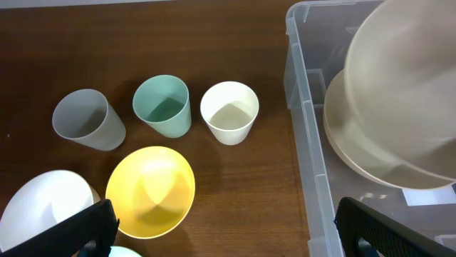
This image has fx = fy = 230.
Prompt: After a vertical cut through the gripper's center, which piece, left or right, should I keep to hold on to the grey plastic cup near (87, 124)?
(A) right
(B) left
Response: (B)

Prompt: To set a cup down as far from the grey plastic cup as possible, which side of the image should it go on, right or left?
(A) left
(B) right
Response: (B)

